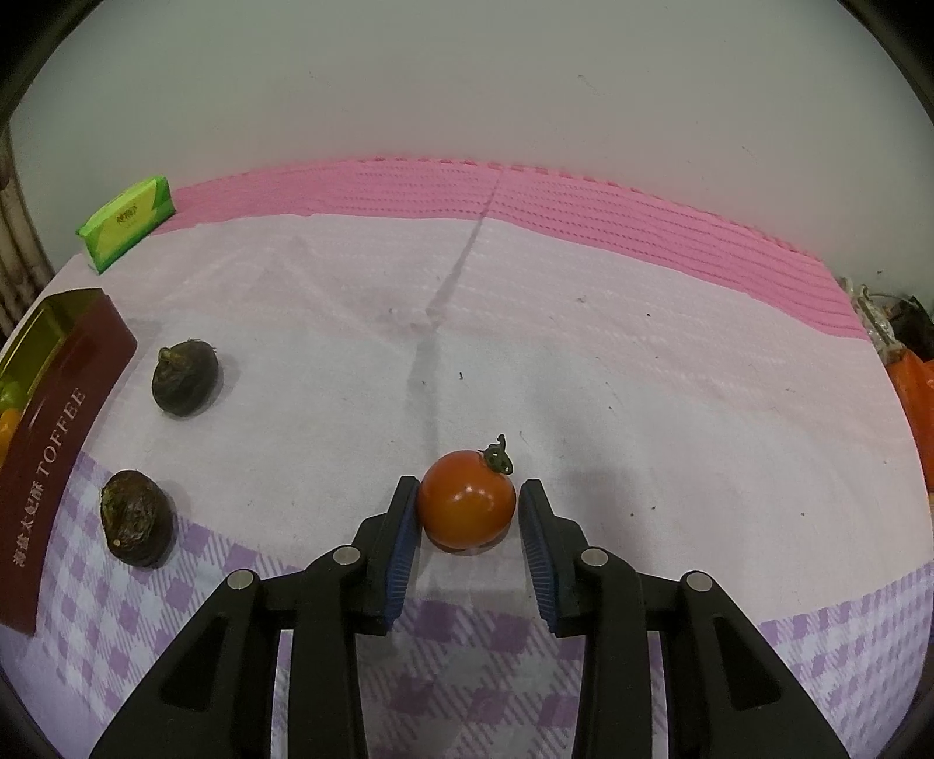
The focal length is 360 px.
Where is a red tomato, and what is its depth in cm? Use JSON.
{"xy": [465, 501], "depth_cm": 10.2}
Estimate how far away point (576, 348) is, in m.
0.175
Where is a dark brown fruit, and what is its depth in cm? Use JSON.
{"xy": [186, 372], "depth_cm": 13.0}
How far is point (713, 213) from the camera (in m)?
0.314
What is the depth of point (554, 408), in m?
0.153
